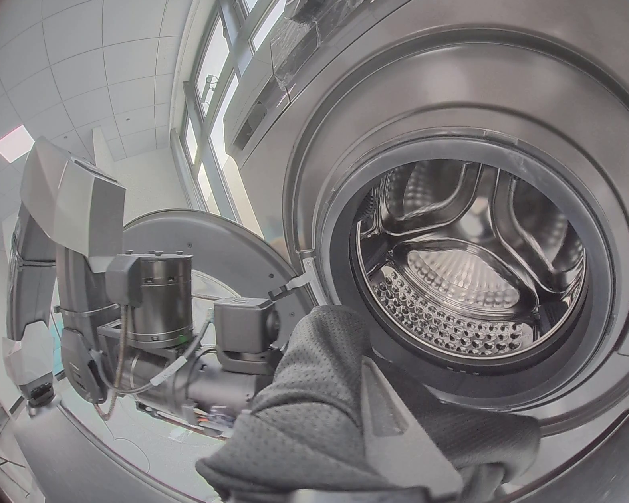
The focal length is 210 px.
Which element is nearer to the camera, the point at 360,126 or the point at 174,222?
the point at 360,126

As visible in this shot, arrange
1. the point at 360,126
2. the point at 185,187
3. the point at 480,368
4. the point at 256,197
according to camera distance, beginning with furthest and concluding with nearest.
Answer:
1. the point at 185,187
2. the point at 256,197
3. the point at 480,368
4. the point at 360,126

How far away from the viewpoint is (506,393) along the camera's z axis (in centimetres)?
14.4

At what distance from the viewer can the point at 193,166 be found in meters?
3.217

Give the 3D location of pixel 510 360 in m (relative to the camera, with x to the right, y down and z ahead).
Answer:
(0.254, 0.149, 0.182)

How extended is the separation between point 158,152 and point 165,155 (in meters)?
0.142

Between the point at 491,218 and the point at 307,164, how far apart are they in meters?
0.352

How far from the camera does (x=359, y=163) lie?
17.9 centimetres

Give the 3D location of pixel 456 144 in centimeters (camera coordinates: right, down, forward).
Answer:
(9.4, -7.3, 11.0)

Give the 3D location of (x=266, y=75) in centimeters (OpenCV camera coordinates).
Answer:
(-6.2, -20.7, 19.8)

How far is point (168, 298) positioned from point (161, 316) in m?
0.013

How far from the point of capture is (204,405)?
105mm

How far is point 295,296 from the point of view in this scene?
31.1 cm

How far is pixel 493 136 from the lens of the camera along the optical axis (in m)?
0.091

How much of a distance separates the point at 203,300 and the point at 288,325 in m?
0.133

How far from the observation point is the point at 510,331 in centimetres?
30.9

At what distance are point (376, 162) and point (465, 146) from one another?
0.074 metres

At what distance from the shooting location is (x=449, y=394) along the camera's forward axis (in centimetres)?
20.4

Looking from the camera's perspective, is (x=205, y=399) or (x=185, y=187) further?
(x=185, y=187)

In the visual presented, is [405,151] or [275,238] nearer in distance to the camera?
[405,151]

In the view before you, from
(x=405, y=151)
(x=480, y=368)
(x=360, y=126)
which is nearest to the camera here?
(x=405, y=151)

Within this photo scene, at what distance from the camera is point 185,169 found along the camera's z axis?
326.6cm

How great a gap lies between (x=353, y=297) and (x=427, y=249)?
278mm
